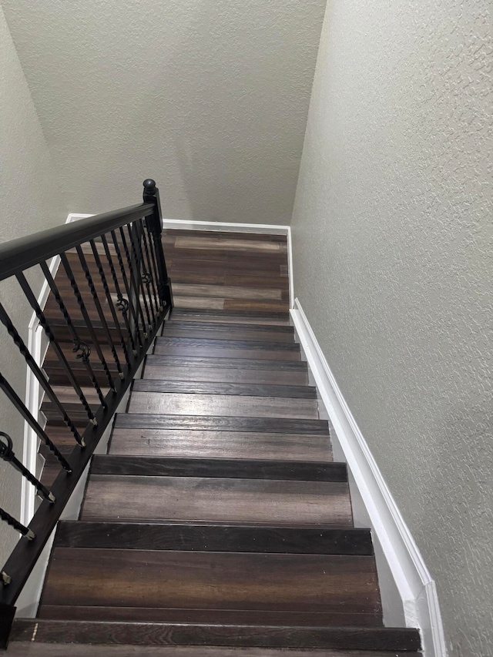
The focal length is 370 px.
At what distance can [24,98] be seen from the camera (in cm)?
250

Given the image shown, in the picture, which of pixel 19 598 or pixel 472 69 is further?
pixel 19 598

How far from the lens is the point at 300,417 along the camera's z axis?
1786 mm

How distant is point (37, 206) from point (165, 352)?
152cm

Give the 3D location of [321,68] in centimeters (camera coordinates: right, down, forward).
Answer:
(45, -156, 221)

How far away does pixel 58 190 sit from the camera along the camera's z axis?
3.12 m

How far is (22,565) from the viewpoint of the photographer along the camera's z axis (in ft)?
3.07

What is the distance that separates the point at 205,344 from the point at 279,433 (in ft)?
3.20

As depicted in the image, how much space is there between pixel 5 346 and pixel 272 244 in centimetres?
239

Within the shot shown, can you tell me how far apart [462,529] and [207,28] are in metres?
2.82

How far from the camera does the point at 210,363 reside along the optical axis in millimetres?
2195

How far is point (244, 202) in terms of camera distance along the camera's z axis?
3.42 metres

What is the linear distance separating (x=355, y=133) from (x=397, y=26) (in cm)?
41

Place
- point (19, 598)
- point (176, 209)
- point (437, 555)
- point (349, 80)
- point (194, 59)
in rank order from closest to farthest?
point (437, 555) → point (19, 598) → point (349, 80) → point (194, 59) → point (176, 209)

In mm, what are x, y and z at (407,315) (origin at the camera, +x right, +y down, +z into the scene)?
(412, -33, 947)

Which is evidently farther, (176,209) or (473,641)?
(176,209)

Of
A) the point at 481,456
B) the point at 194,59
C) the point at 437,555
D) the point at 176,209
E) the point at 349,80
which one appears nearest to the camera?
the point at 481,456

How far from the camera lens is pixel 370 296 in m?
1.21

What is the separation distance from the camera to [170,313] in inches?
115

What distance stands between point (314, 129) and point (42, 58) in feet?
5.98

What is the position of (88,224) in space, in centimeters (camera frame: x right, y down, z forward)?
(-48, -31, 111)

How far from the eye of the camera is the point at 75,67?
8.09 ft

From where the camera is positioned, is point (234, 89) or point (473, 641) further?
point (234, 89)
